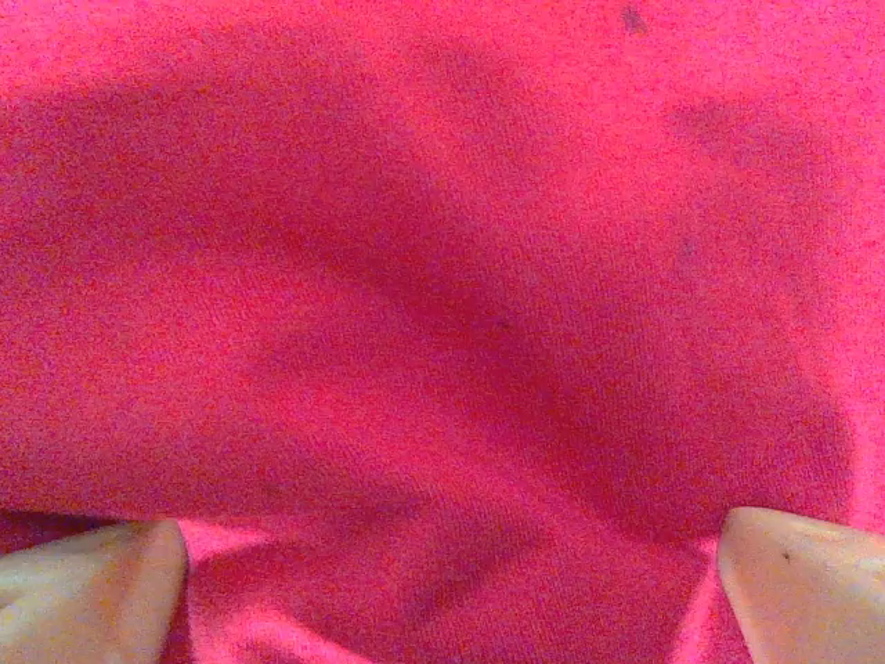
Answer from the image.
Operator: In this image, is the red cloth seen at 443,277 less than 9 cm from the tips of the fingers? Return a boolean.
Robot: True
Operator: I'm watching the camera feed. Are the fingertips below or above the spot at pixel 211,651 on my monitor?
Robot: Above
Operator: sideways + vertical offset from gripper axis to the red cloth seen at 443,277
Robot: Left: 0.2 cm, then up: 4.1 cm
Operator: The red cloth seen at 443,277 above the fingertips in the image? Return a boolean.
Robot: True
